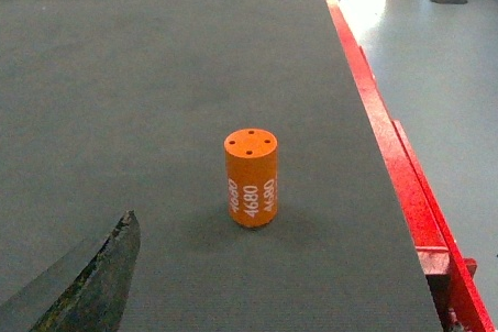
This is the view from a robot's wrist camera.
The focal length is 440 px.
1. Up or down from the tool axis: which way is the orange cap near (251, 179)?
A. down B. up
A
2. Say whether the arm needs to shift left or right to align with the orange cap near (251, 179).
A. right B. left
B
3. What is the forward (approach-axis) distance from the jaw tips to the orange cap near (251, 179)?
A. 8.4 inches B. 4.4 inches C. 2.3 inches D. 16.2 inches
A
